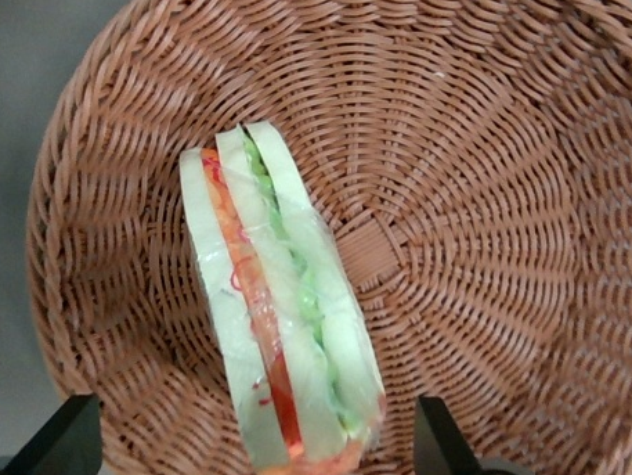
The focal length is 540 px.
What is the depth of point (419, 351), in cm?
26.7
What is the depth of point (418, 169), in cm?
25.6
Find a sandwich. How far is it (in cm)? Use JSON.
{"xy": [304, 385], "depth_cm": 16.7}
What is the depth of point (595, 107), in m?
0.24
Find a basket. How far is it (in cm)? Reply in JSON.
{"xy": [493, 123], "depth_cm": 25.6}
